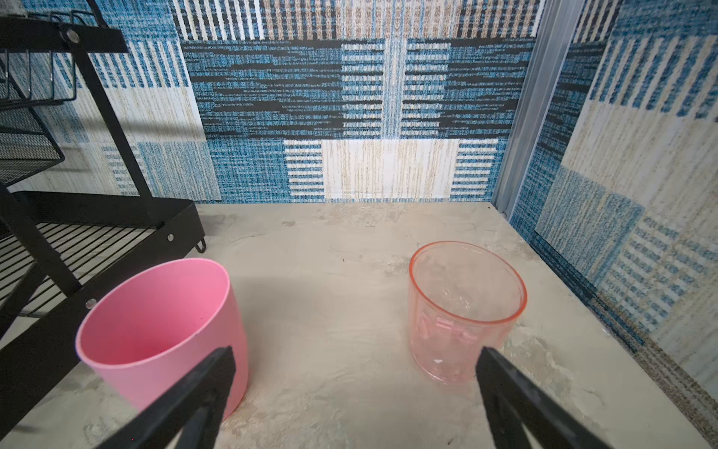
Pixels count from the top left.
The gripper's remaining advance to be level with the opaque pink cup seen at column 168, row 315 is 8.6 centimetres.
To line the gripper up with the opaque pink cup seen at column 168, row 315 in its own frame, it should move 14.4 centimetres left and 6.3 centimetres down.
